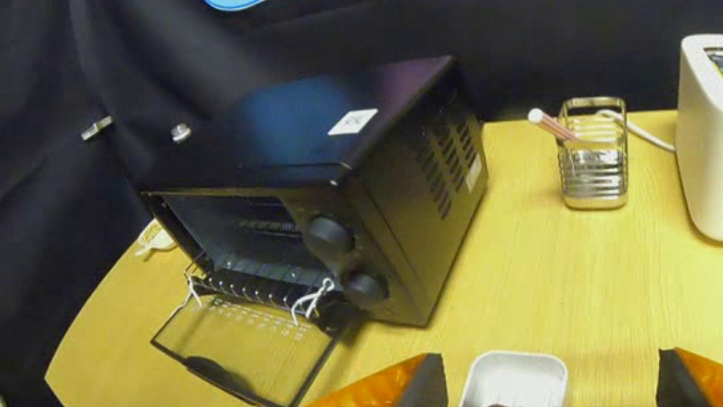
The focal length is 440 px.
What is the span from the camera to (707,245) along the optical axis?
0.989ft

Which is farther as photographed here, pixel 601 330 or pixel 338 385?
pixel 338 385

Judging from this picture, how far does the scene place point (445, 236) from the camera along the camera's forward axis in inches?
15.91

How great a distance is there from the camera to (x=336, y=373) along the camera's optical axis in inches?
14.87

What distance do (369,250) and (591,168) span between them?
0.812 feet

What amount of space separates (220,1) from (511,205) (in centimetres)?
81.2

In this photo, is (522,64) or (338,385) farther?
(522,64)

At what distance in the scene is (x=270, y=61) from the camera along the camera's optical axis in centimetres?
90.1

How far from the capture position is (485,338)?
0.342 m

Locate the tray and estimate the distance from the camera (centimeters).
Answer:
[517, 374], 27.7 centimeters

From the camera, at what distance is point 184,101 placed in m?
1.040

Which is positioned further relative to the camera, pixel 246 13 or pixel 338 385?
pixel 246 13

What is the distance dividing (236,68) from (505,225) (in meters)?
0.766

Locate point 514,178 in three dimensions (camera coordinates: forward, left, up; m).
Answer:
(0.518, -0.189, 0.035)

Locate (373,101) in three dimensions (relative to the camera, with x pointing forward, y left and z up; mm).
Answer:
(378, -7, 101)

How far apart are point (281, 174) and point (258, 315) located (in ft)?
0.803

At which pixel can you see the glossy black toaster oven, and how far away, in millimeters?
[320, 194], 300 millimeters

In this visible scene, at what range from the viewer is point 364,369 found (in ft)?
1.210

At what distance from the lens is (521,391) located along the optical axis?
26.9 centimetres
